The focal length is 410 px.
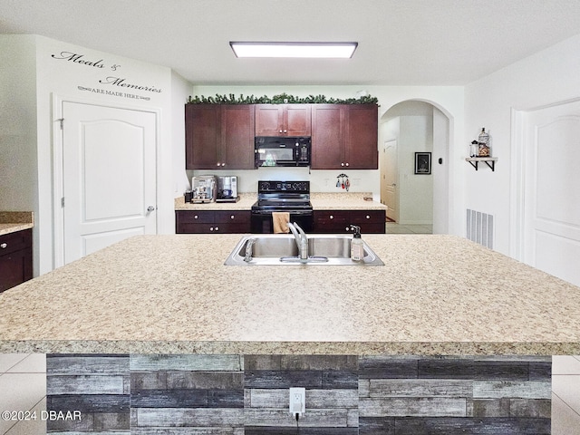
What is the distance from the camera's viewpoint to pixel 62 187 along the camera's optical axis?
3656 millimetres

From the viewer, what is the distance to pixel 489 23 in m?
3.12

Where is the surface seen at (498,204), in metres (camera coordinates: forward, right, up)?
(4.66, 2.40, 0.15)

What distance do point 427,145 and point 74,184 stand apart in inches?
277

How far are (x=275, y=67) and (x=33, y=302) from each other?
143 inches

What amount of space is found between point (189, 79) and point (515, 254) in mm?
4274

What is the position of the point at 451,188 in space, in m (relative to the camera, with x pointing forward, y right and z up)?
(5.50, 2.19, 0.40)

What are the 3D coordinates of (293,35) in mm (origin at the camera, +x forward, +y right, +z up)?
(3395, 27, 1518)

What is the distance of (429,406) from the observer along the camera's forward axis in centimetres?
132

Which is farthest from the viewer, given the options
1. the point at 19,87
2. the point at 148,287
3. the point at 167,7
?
the point at 19,87

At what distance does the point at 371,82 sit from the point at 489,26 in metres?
1.97

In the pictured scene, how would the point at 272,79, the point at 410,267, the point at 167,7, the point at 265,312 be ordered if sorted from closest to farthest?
the point at 265,312
the point at 410,267
the point at 167,7
the point at 272,79

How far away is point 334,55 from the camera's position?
142 inches

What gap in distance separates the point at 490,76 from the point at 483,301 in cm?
423

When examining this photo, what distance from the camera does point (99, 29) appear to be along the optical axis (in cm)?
328

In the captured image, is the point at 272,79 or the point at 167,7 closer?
the point at 167,7

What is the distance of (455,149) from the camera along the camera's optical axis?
17.9ft

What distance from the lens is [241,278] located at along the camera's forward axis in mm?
1654

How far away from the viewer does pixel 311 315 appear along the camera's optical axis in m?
1.22

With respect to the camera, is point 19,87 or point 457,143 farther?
point 457,143

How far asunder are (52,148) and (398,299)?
3.39 metres

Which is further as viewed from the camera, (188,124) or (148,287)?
(188,124)

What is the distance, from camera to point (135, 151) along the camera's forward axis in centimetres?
424
